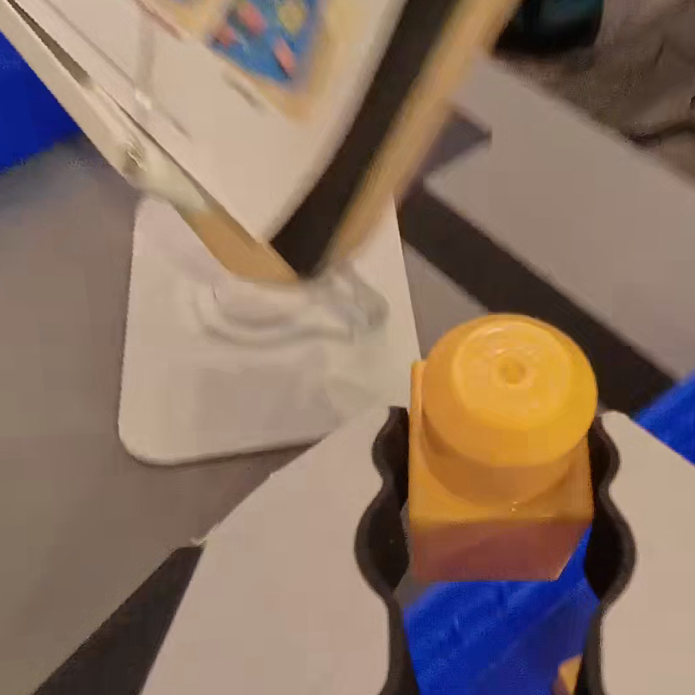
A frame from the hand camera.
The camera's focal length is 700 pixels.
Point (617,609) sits 0.073 meters from the camera.
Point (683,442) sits 0.281 meters from the camera.
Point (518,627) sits 0.287 meters from the camera.
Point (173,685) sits 0.072 meters from the camera.
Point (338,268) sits 0.227 meters from the camera.
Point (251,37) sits 0.247 meters from the camera.
